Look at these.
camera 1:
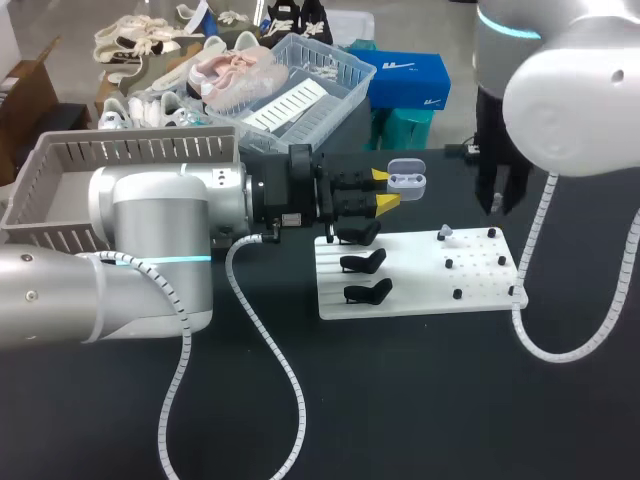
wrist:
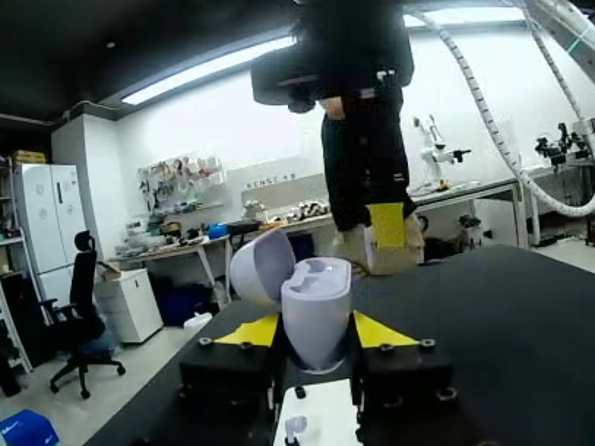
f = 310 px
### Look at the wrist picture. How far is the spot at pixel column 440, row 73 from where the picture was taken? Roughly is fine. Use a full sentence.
The range from the camera to the spot at pixel column 440, row 73 is 271cm.

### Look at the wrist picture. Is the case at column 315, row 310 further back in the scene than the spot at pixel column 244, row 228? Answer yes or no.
No

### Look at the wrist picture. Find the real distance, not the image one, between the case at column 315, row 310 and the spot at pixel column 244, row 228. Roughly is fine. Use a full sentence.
distance from the case at column 315, row 310 to the spot at pixel column 244, row 228 is roughly 262cm

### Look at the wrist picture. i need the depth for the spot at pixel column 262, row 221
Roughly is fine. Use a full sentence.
Along the camera's viewing axis, the spot at pixel column 262, row 221 is 294cm out.

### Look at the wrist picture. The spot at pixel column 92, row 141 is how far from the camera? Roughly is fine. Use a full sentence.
The camera is separated from the spot at pixel column 92, row 141 by 307cm.

